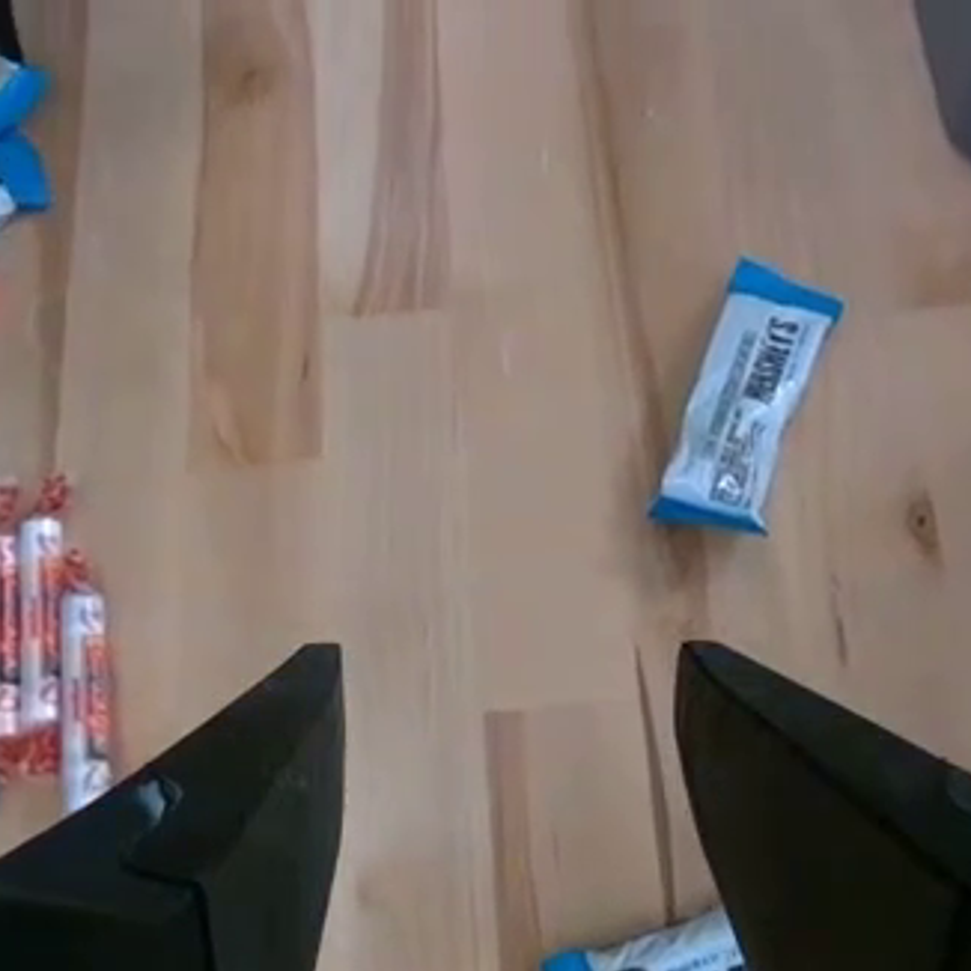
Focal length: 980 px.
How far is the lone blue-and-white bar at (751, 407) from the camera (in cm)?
26.9
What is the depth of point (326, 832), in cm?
8.9
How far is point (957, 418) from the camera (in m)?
0.28
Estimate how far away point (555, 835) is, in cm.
25.6
